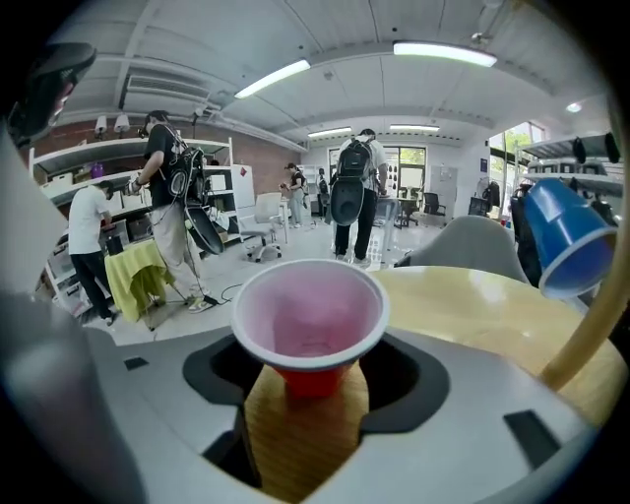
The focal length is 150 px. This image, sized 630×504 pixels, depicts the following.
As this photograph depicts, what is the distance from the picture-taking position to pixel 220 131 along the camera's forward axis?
2.437 meters

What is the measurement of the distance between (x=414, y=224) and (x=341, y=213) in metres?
3.864

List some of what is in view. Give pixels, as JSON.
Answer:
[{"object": "red cup", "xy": [308, 325]}, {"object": "blue cup", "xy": [563, 236]}]

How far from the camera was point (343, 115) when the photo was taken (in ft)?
9.324

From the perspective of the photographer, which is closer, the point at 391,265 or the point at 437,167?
the point at 391,265

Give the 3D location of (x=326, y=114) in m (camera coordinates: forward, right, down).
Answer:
(2.971, 0.324, -3.390)

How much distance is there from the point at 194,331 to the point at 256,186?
378.7 centimetres

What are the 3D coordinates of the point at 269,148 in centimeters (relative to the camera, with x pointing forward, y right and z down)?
(388.7, -132.6, -306.7)

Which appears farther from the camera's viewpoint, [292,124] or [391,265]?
[292,124]

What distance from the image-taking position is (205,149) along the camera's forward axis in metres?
2.017

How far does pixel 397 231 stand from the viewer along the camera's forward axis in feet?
11.084

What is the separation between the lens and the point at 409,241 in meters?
2.731

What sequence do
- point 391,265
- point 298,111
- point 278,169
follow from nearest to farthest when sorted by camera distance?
point 391,265
point 298,111
point 278,169

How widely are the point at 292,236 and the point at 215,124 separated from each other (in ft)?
9.754

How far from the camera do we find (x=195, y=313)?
1.057 meters

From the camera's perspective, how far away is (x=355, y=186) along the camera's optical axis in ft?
4.254

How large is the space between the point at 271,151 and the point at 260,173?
920mm

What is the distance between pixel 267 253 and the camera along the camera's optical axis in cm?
232.7
